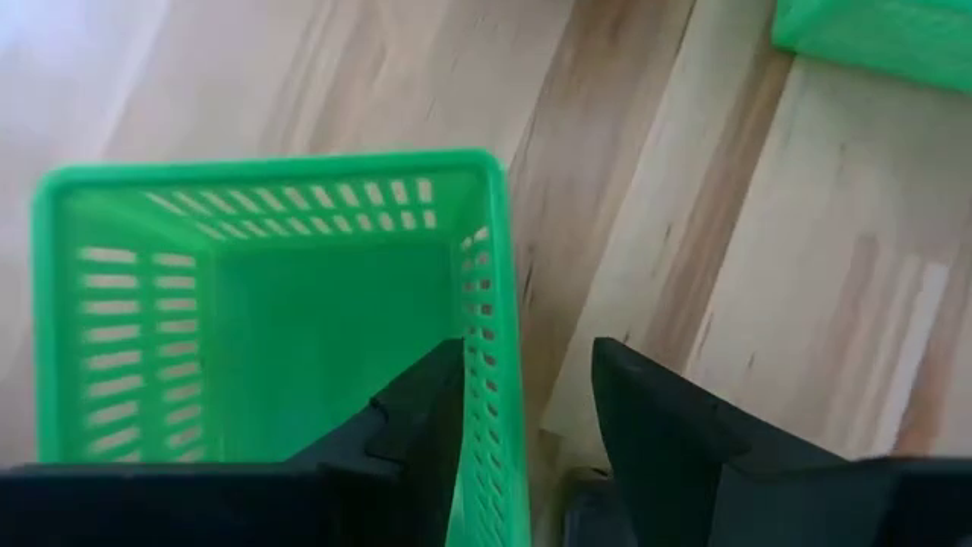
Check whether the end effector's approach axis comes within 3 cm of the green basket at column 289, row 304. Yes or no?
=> no
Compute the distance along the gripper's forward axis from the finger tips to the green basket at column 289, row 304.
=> 5.9 cm
